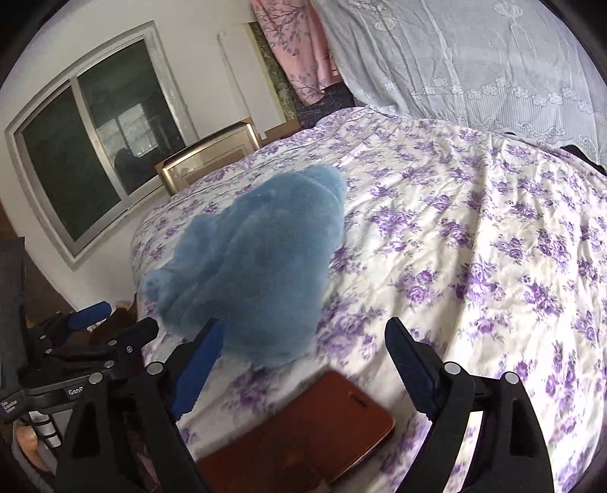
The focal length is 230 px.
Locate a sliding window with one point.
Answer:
(87, 152)

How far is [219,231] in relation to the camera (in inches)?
10.09

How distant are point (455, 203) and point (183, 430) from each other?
18.27 inches

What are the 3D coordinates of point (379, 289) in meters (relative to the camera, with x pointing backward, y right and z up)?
(-0.242, 0.080, -0.034)

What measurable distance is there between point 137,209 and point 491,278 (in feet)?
5.13

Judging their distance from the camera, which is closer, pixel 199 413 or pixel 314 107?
pixel 199 413

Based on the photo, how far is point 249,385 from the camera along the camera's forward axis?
0.19 metres

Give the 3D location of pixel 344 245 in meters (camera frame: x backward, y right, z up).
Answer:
(-0.311, 0.053, 0.018)

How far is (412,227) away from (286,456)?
0.30 meters

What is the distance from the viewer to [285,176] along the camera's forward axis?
28.5cm

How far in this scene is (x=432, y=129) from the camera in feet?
1.76

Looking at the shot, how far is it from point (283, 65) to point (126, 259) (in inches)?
60.47

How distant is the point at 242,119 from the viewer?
1259 millimetres

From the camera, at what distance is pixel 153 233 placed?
50.5cm

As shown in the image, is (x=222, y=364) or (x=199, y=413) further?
(x=222, y=364)

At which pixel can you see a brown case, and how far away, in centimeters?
(303, 435), 13.6 centimeters

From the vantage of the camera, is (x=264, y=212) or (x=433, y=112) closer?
(x=264, y=212)

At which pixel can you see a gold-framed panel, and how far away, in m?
[209, 159], 1.247 m

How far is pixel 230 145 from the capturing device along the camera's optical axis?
4.168 feet

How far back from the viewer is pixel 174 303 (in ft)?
0.65
